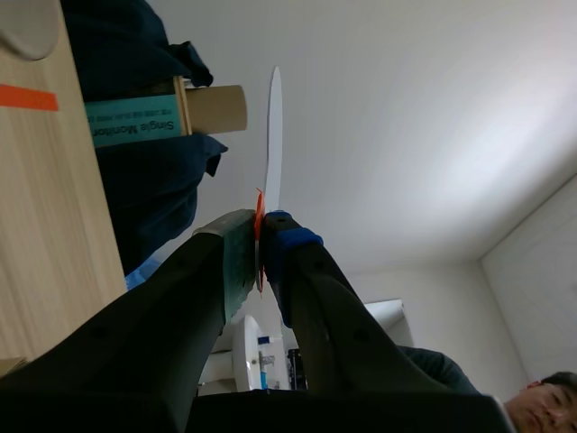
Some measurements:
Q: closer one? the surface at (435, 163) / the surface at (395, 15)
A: the surface at (395, 15)
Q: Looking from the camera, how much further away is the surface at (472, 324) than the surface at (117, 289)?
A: about 1.89m
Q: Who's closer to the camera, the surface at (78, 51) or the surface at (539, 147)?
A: the surface at (78, 51)
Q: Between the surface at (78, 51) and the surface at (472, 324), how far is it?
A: about 2.61m
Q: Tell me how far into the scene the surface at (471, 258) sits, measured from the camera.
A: about 2.49m
